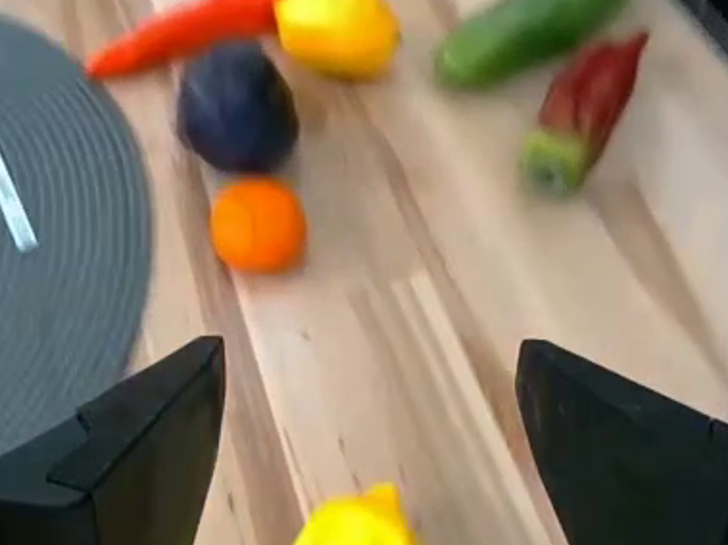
Question: State the up/down offset of the green fruit at <550, 14> from the gripper's pointing line in the gripper frame.
Answer: up 6.6 centimeters

Question: Ignoring left-right and up-down, how far ahead of the fingers along the approach axis is the green fruit at <550, 14>?
Answer: 26.4 centimeters

Question: side-to-side offset of the green fruit at <550, 14> from fingertips
Answer: right 11.0 centimeters

Question: To line the hand up with the dark purple round vegetable at <235, 98>, how far left or right, and how far up or down?
Answer: left 5.1 centimeters, up 2.9 centimeters

Question: Straight-line distance, gripper fingertips to the yellow lemon at <337, 25>?
Answer: 24.8 centimeters

Question: The dark purple round vegetable at <235, 98>: still ahead of the fingertips after they advance 40 centimeters in the direction they face? (yes/no)
Answer: no

